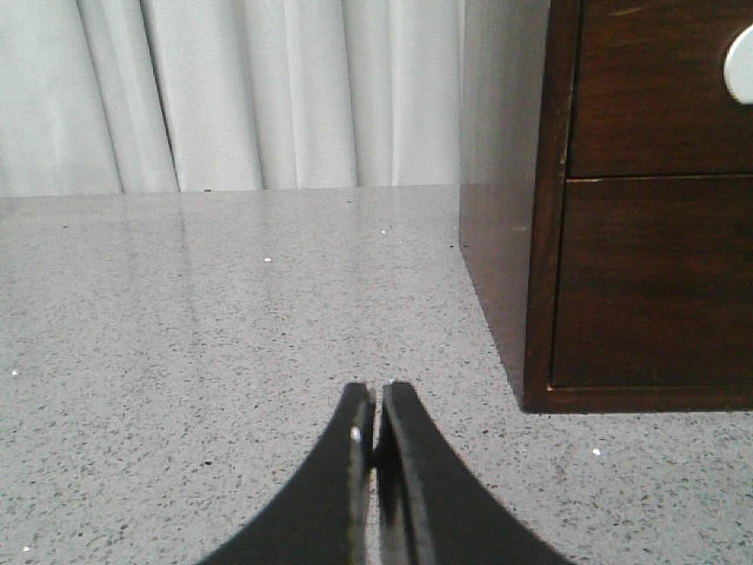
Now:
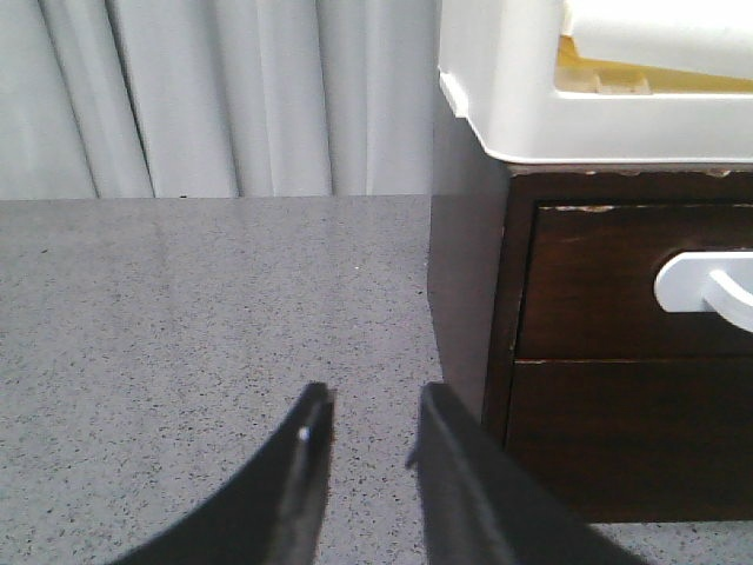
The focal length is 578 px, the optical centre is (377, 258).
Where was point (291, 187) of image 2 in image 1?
[315, 180]
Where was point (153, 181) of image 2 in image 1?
[178, 176]
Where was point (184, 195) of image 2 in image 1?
[208, 189]
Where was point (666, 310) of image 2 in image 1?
[740, 102]
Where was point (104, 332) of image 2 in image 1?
[119, 281]
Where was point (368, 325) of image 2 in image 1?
[398, 271]
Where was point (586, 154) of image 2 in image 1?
out of view
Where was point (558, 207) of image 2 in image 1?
out of view
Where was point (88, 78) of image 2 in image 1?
[119, 71]
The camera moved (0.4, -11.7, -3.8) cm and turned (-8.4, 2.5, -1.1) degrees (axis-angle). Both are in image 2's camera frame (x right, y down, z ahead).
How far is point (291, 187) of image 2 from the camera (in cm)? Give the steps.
In image 1: (315, 180)
Lens distortion: small
With the camera's turn undone = (315, 180) rotated by (8.4, -2.5, 1.1) degrees = (289, 89)
Shift in y = 89 − 187 = -98 px
Pixels from centre = 89 − 258 = -169 px
Depth = (focal length × move down − pixels from centre × move ahead) / shift = (578 × (-11.7) − (-169) × (-3.8)) / (-98) = (-6762.6 − 642.2) / (-98) = -7404.8 / (-98) = 75.6 cm
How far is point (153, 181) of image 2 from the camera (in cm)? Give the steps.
In image 1: (178, 176)
Lens distortion: small
With the camera's turn undone = (178, 176) rotated by (8.4, -2.5, 1.1) degrees = (145, 81)
Shift in y = 81 − 181 = -100 px
Pixels from centre = 81 − 258 = -177 px
Depth = (focal length × move down − pixels from centre × move ahead) / shift = (578 × (-11.7) − (-177) × (-3.8)) / (-100) = (-6762.6 − 672.6) / (-100) = -7435.2 / (-100) = 74.4 cm
